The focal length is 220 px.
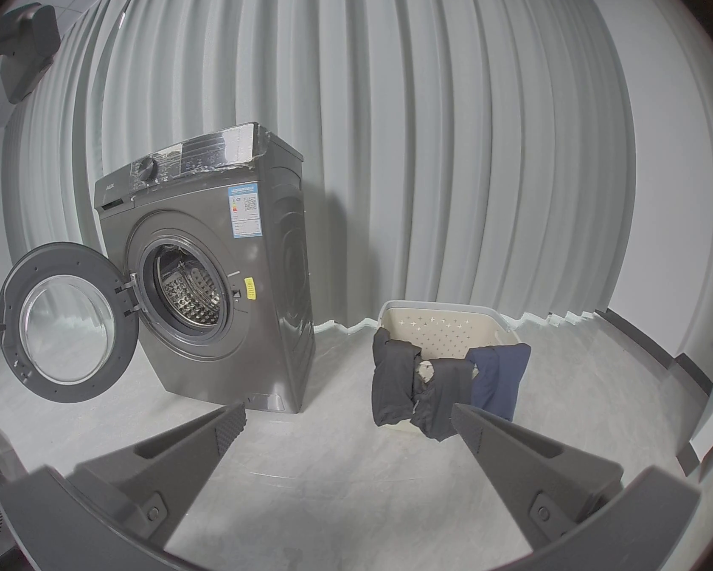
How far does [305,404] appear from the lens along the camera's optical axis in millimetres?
726

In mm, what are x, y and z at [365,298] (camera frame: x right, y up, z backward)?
(47, -71, -1175)

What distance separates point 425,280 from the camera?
110.3cm

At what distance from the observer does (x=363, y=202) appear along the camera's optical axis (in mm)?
990

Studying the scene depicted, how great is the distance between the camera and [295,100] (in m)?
0.745

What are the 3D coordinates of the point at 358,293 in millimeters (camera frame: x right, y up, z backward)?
(10, -42, -1131)

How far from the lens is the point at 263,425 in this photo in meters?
0.626

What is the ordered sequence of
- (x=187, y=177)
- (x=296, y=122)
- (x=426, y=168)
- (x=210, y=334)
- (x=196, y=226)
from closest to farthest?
(x=187, y=177), (x=196, y=226), (x=210, y=334), (x=296, y=122), (x=426, y=168)

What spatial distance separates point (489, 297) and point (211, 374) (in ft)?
4.474

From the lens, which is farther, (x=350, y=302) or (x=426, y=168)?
(x=350, y=302)

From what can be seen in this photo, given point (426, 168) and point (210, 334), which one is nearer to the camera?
point (210, 334)

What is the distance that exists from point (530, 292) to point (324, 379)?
1.306 m

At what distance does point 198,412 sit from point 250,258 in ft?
2.176

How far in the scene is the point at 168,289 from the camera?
1.977 ft

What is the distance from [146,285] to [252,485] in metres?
0.665

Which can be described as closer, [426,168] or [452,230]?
[426,168]

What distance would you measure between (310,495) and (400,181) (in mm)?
1159

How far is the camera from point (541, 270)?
44.74 inches

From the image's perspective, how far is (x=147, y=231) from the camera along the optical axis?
1.428ft

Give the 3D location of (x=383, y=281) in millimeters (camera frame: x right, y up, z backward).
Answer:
(136, 21, -1127)

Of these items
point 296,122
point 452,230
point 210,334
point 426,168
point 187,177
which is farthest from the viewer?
point 452,230

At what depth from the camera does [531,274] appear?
1093 mm

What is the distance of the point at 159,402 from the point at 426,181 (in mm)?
1507
